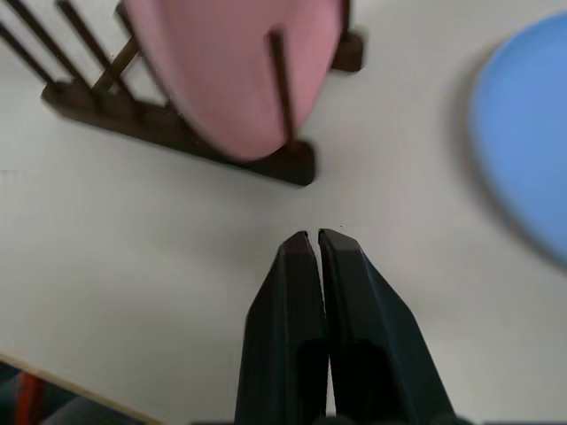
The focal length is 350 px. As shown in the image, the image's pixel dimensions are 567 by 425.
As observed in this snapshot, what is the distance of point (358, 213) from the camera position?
7.83 inches

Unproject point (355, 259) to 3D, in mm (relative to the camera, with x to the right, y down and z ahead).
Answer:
(17, 10, 79)

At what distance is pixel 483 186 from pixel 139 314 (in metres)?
0.20

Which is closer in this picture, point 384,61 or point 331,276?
point 331,276

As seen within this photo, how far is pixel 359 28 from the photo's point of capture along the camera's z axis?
0.855 ft

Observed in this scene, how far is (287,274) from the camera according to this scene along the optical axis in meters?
0.07

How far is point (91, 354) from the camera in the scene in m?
0.19

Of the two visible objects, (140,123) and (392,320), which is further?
(140,123)

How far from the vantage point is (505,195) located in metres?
0.19

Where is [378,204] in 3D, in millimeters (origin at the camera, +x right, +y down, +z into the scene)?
(57, -5, 200)

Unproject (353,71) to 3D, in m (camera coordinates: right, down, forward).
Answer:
(0.052, -0.100, 0.243)

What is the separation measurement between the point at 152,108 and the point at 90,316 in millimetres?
136

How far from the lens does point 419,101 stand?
0.23m

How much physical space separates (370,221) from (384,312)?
133 millimetres

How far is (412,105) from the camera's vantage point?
0.23 metres

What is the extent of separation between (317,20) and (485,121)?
4.62 inches

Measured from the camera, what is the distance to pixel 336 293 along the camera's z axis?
0.232 ft

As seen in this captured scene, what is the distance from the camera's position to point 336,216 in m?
0.20

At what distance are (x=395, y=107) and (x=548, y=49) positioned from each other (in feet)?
0.35

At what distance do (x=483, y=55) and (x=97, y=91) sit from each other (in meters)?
0.26
